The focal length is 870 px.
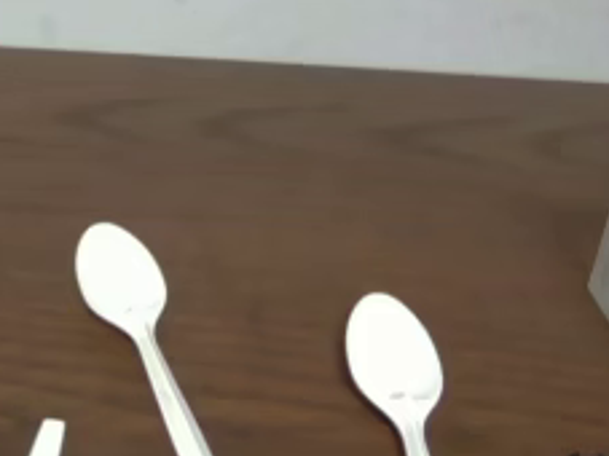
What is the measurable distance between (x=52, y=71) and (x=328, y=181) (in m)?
0.21

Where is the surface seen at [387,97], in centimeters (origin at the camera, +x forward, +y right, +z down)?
(60.4, 5.3, -8.8)

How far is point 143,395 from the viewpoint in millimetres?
337

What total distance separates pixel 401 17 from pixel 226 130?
160 mm

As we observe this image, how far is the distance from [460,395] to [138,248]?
0.15m

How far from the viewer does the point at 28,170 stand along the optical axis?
0.46 metres

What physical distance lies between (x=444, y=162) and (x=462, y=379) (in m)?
0.19

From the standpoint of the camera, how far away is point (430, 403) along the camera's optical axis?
1.159 ft

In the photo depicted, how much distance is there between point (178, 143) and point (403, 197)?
131 mm

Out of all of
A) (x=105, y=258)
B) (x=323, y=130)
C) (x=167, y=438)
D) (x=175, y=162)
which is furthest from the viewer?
(x=323, y=130)

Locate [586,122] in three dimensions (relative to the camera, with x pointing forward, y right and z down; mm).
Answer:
(614, 181, -70)

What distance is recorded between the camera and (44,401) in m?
0.32

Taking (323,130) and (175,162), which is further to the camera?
(323,130)

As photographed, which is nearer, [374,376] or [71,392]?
[71,392]

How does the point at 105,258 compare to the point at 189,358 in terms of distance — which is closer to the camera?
the point at 189,358

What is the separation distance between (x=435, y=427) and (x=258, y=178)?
0.19m

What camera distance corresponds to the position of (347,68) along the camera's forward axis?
24.73 inches

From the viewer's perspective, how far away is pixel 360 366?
14.25 inches

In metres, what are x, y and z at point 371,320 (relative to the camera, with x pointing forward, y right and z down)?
(0.382, 0.026, 0.039)

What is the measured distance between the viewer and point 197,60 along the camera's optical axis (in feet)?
1.99

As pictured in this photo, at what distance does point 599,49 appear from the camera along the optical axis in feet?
2.12

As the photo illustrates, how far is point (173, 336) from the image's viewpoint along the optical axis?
0.37 meters

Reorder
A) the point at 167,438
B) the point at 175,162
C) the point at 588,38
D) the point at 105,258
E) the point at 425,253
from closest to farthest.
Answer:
the point at 167,438 → the point at 105,258 → the point at 425,253 → the point at 175,162 → the point at 588,38
